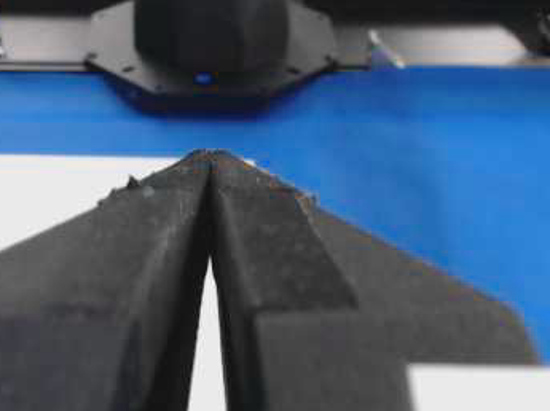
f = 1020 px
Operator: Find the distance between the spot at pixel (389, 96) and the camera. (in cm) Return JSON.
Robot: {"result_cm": 78.3}
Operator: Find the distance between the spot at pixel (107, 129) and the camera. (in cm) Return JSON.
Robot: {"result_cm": 72.7}
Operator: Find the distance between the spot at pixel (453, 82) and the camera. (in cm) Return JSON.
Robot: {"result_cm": 79.7}
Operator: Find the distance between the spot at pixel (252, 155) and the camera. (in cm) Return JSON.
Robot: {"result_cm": 70.3}
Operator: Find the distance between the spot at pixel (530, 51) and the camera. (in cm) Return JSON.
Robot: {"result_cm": 87.4}
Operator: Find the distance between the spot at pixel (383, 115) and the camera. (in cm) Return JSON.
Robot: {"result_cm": 75.9}
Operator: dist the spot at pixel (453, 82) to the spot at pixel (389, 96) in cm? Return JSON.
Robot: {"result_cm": 5.5}
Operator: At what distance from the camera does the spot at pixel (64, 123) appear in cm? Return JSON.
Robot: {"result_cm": 73.1}
